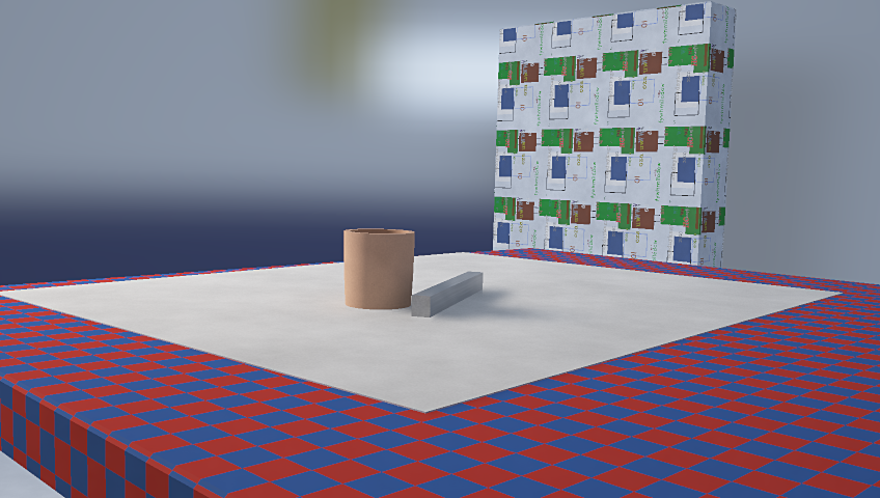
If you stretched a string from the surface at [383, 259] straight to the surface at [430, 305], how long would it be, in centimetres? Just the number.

4

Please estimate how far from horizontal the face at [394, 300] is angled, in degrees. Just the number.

86

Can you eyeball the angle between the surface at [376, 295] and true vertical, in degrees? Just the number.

3

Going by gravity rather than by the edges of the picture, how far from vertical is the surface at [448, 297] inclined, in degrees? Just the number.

0

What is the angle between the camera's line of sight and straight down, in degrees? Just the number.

85

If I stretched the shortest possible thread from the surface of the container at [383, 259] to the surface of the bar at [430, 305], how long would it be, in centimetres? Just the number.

1

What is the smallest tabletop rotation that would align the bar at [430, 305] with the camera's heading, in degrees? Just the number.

16

